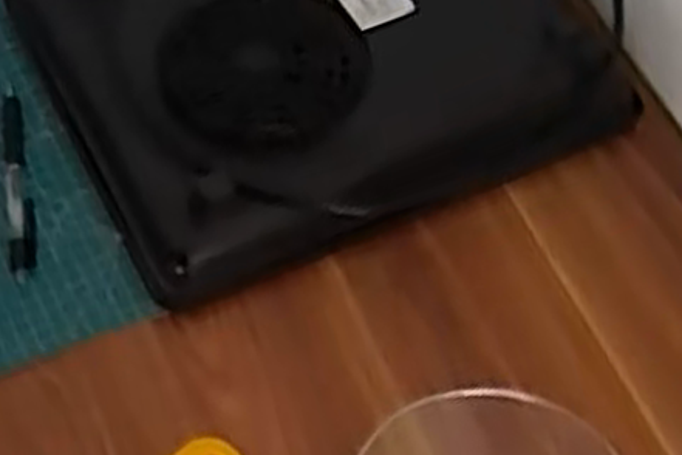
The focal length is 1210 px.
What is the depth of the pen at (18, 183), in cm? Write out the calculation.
Edge pixels: (12, 89), (22, 277)
Actual size across the line of sight ≈ 11.8 cm
Apparent size = sqrt((22 - 12)^2 + (277 - 89)^2) = 188 px
Distance = focal length * actual size / apparent size = 1210 * 11.8 / 188 = 75.9 cm
